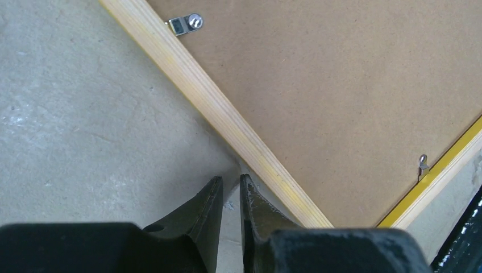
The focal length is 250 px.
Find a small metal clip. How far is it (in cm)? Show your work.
Position in the image: (185, 25)
Edges: (171, 28), (202, 19)
Size in the image = √((202 - 171)² + (28 - 19)²) = 32 px
Real size ≈ 1.7 cm
Distance from the camera = focal length × real size / size in the image = 250 × 1.7 / 32 = 13.3 cm
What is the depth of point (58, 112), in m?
0.118
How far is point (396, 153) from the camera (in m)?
0.188
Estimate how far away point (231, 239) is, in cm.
16.4
